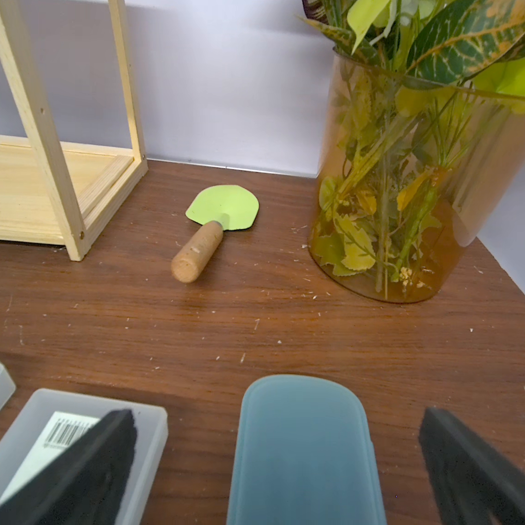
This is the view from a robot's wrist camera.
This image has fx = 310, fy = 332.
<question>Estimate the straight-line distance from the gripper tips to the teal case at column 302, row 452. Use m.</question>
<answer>0.088 meters</answer>
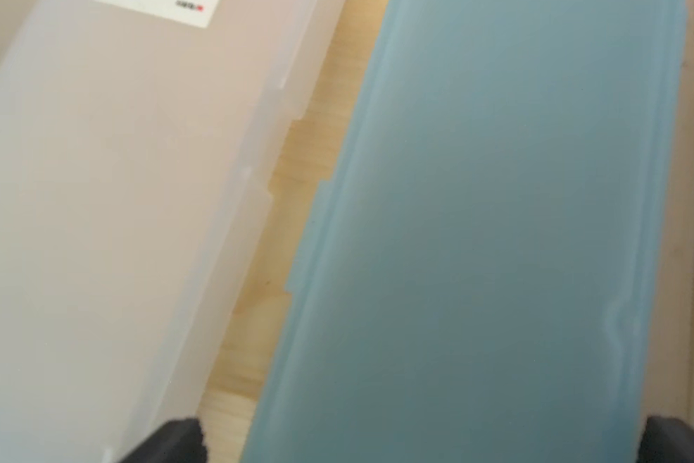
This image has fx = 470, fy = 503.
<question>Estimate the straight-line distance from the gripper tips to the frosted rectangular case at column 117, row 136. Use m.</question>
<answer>0.101 meters</answer>
